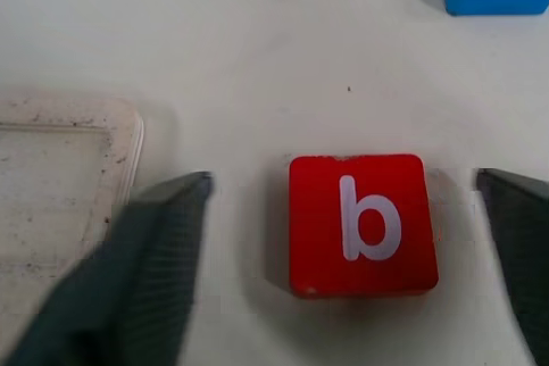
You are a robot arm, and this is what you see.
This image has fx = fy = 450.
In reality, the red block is 3.1 cm wide.
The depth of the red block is 9.7 cm.
